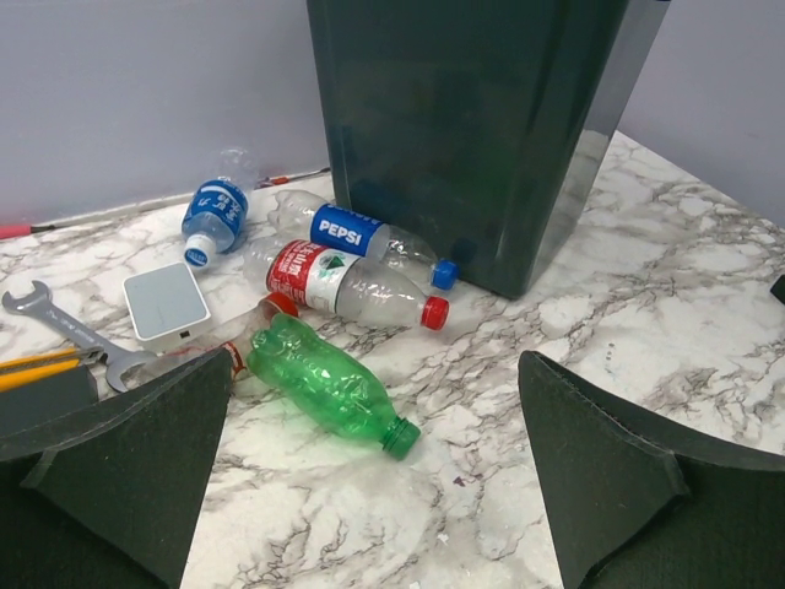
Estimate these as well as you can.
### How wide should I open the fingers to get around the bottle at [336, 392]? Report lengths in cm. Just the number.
5.7

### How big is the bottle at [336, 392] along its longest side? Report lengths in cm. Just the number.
15.6

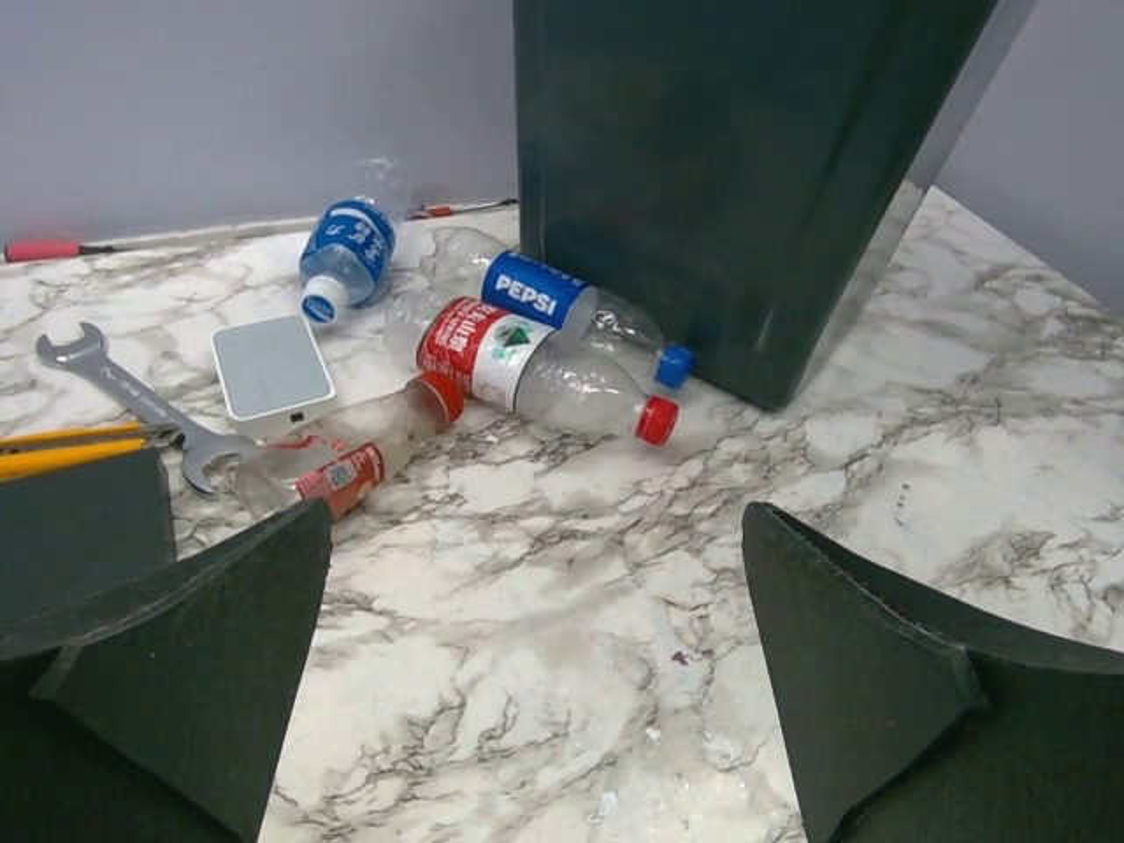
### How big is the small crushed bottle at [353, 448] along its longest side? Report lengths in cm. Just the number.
14.9

